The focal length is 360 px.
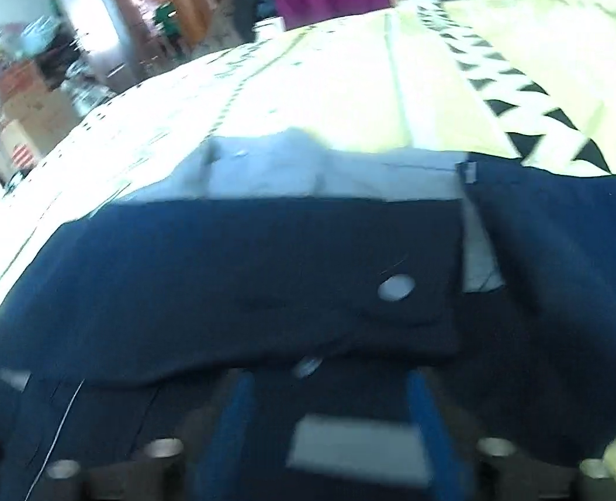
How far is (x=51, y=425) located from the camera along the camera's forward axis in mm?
185

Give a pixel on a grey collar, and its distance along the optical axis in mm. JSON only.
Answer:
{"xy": [274, 166], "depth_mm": 335}

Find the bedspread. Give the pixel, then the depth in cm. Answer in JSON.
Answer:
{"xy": [595, 94], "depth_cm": 28.3}

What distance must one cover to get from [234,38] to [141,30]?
1799 mm

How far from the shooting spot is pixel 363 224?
21.5 cm

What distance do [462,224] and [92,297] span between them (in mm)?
288

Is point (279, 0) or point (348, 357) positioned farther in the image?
point (279, 0)

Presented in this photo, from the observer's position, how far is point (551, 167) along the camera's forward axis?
22.7cm

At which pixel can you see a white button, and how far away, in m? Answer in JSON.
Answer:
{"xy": [396, 287], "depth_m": 0.178}

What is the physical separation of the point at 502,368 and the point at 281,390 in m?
0.103

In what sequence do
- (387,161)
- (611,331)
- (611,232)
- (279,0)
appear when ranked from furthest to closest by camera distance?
(279,0)
(387,161)
(611,232)
(611,331)

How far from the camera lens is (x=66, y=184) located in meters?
0.580

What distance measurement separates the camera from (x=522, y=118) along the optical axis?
0.937 feet

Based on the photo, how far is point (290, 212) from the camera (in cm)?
24.8

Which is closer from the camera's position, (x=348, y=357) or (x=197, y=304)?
(x=348, y=357)

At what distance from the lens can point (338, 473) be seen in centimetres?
12.7

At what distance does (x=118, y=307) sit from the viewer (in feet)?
0.792

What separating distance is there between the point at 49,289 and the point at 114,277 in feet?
0.366

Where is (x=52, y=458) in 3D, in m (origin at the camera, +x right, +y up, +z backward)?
(-0.179, -0.133, -0.165)

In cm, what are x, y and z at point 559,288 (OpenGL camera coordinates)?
(12.5, -1.6, -14.6)
